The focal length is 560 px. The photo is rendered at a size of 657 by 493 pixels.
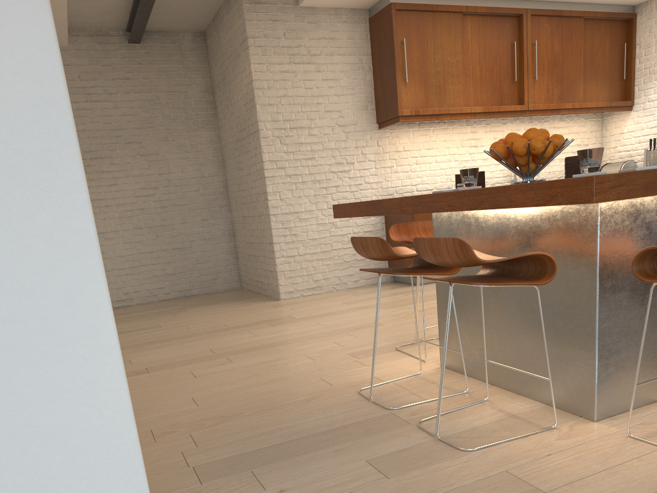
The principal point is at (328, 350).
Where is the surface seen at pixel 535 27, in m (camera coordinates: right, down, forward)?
(2.25, -3.51, 6.08)

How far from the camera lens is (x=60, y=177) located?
1.14 m

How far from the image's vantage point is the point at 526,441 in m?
2.07

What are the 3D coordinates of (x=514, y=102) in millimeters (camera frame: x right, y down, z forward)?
(2059, -2753, 6201)

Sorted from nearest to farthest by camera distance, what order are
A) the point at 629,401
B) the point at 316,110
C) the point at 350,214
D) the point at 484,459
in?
1. the point at 484,459
2. the point at 629,401
3. the point at 350,214
4. the point at 316,110

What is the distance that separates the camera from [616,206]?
200cm

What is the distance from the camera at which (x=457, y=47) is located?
5.74m

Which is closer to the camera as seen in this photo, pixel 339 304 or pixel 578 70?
pixel 339 304

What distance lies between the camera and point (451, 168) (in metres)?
6.47

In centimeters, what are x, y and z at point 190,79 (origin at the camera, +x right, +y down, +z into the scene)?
(-162, -319, 659)

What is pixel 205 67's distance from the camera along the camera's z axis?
21.8 ft

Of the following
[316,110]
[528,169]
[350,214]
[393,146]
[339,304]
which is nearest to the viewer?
[528,169]

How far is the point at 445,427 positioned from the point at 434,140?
4.92 m

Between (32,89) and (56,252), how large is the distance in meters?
0.31

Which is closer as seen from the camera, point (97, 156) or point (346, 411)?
point (346, 411)

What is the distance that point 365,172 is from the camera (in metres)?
6.04

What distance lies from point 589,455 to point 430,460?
54 cm

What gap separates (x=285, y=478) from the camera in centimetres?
198

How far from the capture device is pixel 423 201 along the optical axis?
2.22m

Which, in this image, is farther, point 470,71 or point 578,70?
point 578,70

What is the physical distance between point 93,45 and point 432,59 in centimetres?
368

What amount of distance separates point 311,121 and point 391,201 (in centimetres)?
369

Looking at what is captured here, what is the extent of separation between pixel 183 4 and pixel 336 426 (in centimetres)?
527
